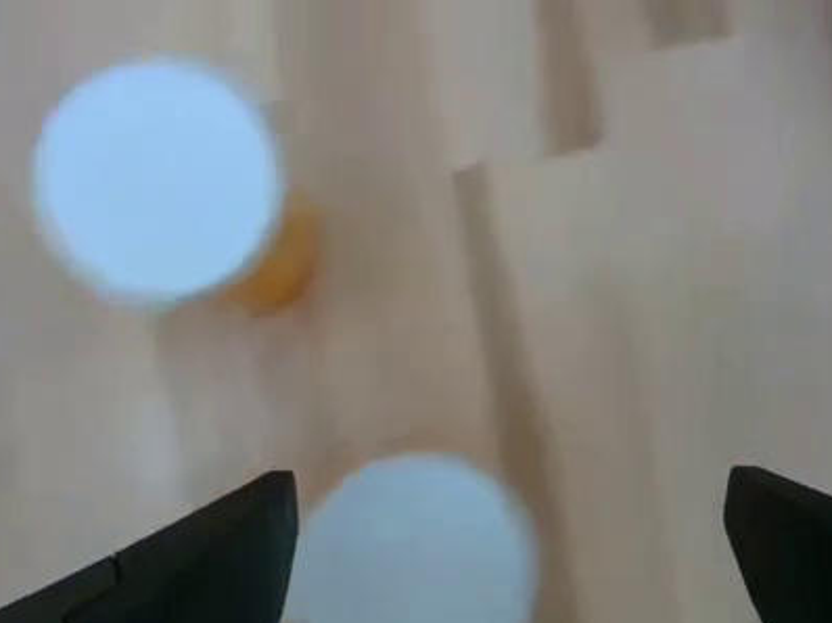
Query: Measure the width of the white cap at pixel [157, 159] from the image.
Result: 0.045 m
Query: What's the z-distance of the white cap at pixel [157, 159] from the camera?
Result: 0.126 m
